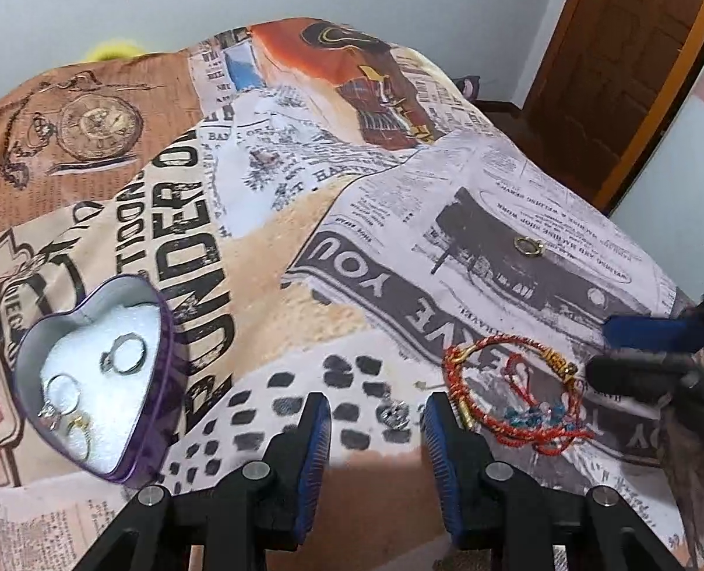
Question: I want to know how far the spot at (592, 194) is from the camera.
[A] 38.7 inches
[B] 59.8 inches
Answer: [B] 59.8 inches

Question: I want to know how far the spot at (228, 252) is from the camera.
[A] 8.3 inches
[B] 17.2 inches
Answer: [A] 8.3 inches

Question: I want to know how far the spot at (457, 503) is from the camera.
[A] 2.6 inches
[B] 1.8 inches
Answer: [A] 2.6 inches

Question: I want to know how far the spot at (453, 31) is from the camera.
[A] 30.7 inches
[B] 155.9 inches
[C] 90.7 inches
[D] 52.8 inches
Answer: [D] 52.8 inches

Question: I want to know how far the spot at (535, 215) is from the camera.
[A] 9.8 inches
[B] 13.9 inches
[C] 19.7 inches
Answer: [A] 9.8 inches

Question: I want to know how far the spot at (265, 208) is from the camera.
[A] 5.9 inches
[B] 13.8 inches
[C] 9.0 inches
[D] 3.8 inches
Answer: [C] 9.0 inches

